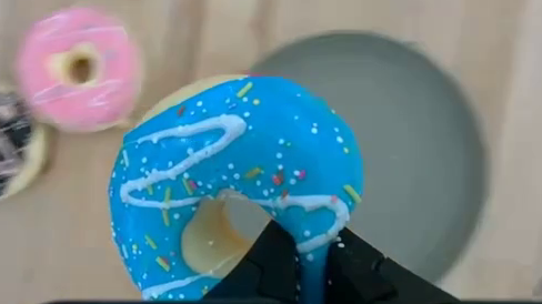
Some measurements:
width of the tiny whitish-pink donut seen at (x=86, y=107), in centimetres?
It measures about 7.6 cm.
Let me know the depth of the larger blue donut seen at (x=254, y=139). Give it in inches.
3.3 in or so.
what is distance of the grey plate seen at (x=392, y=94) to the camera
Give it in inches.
Roughly 10.2 in from the viewpoint.
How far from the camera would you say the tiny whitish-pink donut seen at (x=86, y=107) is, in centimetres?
22.8 cm or so.
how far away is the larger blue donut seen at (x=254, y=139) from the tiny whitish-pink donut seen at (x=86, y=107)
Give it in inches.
The distance is about 7.3 in.
